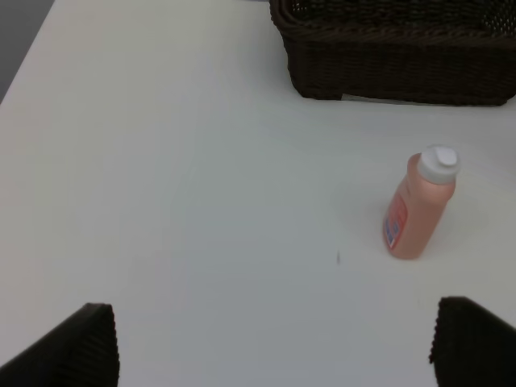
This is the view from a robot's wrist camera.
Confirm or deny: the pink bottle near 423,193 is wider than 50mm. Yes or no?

No.

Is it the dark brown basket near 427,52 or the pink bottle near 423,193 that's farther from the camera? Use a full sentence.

Given the dark brown basket near 427,52 and the pink bottle near 423,193, the farther one from the lens is the dark brown basket.

